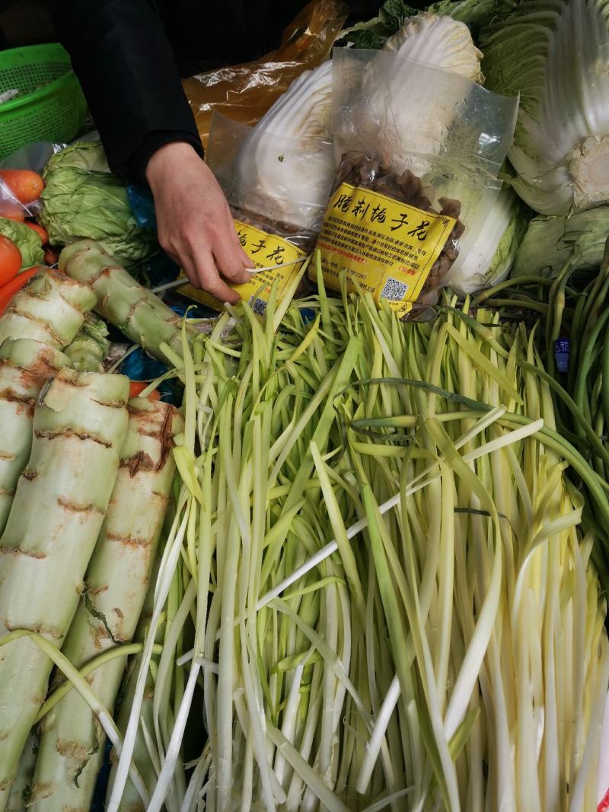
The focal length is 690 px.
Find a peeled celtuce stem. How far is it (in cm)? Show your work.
Location: (122, 298)
Endpoints: (68, 246), (181, 353)
Size in pixels = sqrt((181 - 68)^2 + (353 - 246)^2) = 156 px
Real size ≈ 15.8 cm
Depth = focal length * real size / size in pixels = 690 * 15.8 / 156 = 69.9 cm
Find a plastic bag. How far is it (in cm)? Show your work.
Location: (408, 176)
Endpoints: (388, 302), (425, 65)
Size in pixels = sqrt((425 - 388)^2 + (302 - 65)^2) = 240 px
Real size ≈ 25.3 cm
Depth = focal length * real size / size in pixels = 690 * 25.3 / 240 = 72.7 cm
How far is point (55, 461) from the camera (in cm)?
52.3
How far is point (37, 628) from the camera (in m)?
0.50
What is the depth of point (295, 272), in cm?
75.6
